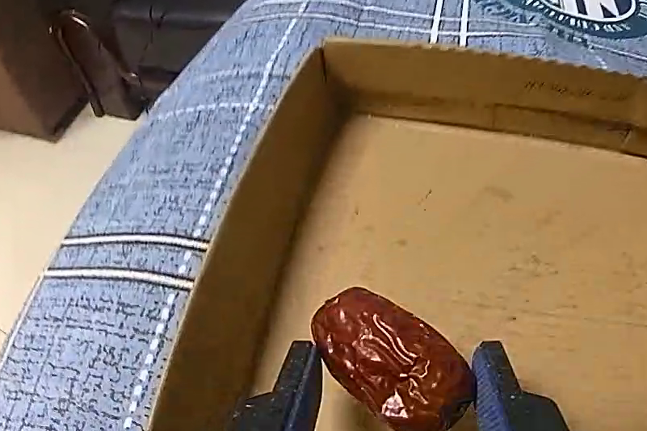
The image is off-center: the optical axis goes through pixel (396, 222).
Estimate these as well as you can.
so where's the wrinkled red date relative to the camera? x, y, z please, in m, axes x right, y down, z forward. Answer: [0.000, 0.032, 0.110]
